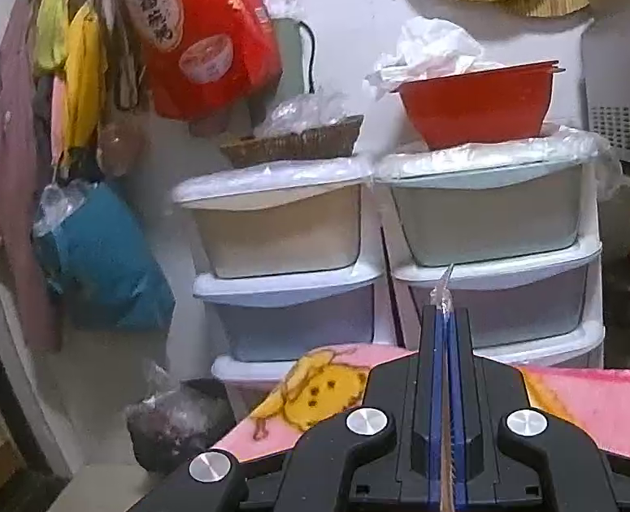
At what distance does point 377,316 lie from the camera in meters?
0.872

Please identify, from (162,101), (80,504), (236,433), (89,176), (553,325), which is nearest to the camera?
(236,433)

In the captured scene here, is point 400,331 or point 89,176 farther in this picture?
point 89,176

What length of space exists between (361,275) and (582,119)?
598mm

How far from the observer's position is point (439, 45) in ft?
2.630

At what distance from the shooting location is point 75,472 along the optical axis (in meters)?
1.447

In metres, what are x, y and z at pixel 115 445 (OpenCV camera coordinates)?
(-0.661, 0.598, 1.417)

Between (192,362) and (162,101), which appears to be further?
(192,362)

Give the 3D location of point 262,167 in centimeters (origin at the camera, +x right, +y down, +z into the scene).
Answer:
(-8.7, -14.2, 80.6)

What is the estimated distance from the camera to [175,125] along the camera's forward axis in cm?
110.0

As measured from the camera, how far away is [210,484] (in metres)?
0.072

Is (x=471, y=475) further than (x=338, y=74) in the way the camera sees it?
No

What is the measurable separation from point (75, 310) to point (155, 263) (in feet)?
0.780

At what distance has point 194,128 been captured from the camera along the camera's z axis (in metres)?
1.073

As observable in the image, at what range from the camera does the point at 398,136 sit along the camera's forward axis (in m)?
1.020

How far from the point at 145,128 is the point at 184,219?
354 mm

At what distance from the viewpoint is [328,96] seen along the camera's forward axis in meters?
0.810

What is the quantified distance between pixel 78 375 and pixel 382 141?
1100mm

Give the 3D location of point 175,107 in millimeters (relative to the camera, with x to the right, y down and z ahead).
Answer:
(-292, -286, 955)

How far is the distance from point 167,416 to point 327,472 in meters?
1.161

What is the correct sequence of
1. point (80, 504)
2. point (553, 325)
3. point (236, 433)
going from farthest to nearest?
point (80, 504) > point (553, 325) > point (236, 433)

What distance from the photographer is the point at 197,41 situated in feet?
2.756

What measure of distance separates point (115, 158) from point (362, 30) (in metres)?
0.614
